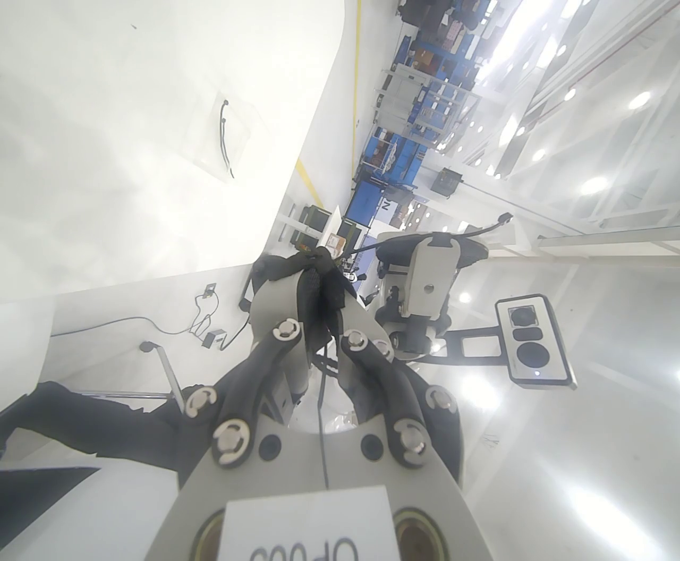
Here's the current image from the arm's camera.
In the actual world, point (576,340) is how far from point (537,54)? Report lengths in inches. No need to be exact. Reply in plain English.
distance from point (576,340) to point (537,54) is roughly 205 in

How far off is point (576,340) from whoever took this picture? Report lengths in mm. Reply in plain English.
Point (576,340) lies at roughly 3754 mm from the camera.

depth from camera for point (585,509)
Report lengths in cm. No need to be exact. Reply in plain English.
In this image, the depth of point (585,509) is roughly 299 cm.

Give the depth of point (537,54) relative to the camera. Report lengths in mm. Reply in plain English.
The z-distance from the camera to point (537,54) is 4411 mm.

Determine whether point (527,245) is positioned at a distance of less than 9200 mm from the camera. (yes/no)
yes

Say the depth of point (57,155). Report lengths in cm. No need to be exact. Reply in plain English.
From where the picture was taken, point (57,155) is about 17 cm away.

